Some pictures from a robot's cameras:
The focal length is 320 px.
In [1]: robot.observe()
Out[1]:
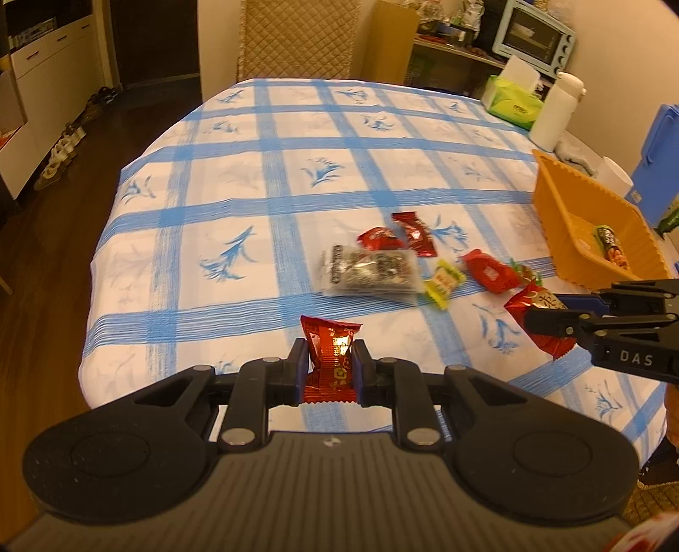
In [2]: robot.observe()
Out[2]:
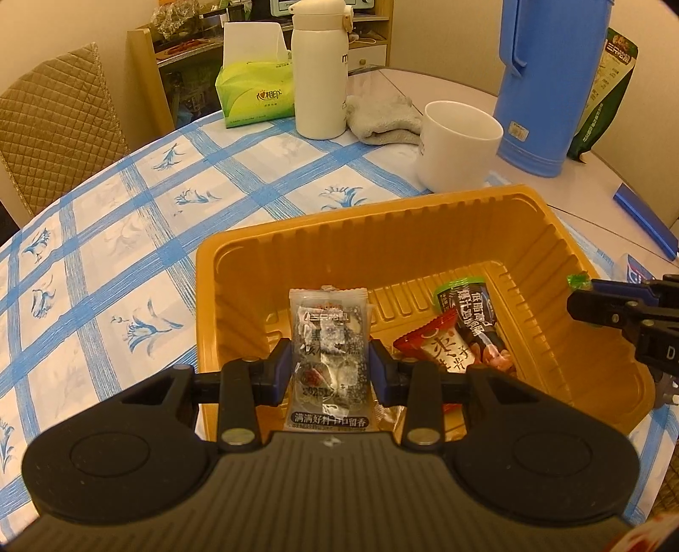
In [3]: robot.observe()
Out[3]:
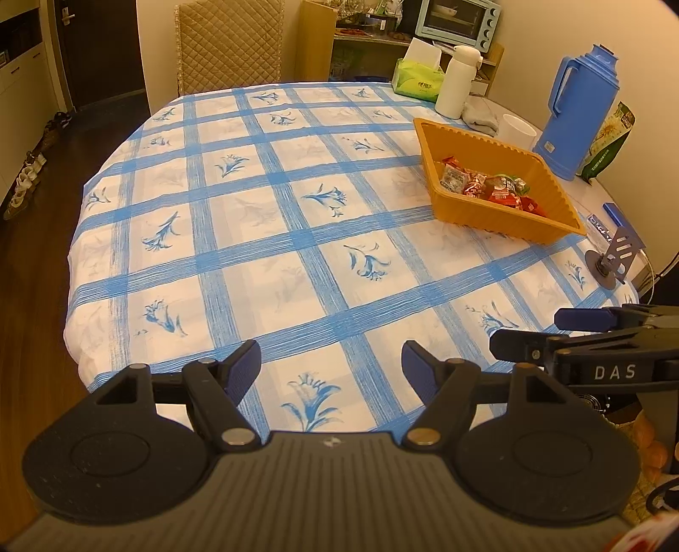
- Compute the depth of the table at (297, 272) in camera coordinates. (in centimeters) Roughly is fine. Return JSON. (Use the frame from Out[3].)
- {"result_cm": 34}
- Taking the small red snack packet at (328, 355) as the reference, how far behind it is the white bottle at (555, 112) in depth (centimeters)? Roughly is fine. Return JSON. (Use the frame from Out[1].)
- {"result_cm": 33}
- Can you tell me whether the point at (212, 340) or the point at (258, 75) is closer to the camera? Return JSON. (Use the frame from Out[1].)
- {"result": "point at (212, 340)"}
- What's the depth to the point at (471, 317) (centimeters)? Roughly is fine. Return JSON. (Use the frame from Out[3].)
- {"result_cm": 33}
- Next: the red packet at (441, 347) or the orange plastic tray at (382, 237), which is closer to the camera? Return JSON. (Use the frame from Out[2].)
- {"result": "red packet"}
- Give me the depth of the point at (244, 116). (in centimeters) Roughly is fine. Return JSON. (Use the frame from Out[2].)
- {"result_cm": 41}
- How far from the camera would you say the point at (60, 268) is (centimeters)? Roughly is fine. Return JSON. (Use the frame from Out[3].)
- {"result_cm": 109}
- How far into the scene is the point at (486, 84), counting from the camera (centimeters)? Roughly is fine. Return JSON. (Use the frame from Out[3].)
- {"result_cm": 128}
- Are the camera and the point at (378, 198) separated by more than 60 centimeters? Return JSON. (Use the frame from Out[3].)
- {"result": false}
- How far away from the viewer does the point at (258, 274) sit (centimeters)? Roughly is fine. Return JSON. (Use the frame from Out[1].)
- {"result_cm": 26}
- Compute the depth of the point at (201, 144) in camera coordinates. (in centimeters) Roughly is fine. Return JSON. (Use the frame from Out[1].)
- {"result_cm": 37}
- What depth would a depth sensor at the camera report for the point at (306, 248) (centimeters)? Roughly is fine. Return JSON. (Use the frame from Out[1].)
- {"result_cm": 29}
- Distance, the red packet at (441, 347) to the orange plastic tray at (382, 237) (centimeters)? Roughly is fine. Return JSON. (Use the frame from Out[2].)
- {"result_cm": 9}
